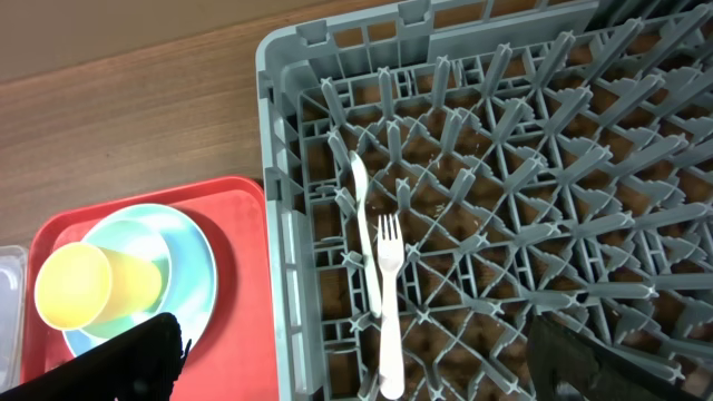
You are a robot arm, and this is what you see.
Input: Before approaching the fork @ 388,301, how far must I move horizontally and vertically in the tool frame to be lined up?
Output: Right 3.0 cm, down 14.6 cm
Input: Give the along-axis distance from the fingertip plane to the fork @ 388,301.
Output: 18.5 cm
